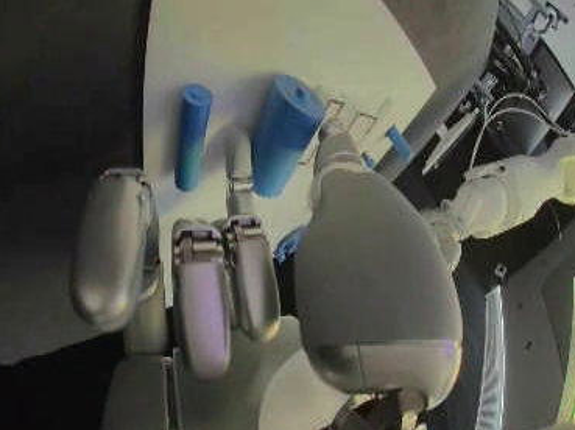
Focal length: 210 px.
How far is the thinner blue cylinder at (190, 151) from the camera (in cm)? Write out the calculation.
True size ≈ 4.9 cm
Opposite edges: (187, 191), (197, 84)
Apparent size = √((197 - 187)² + (191 - 84)²) = 107 px
Distance from the camera = focal length · true size / apparent size = 210 · 4.9 / 107 = 9.6 cm
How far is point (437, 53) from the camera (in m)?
0.196
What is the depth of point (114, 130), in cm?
8.3
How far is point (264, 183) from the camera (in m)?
0.136
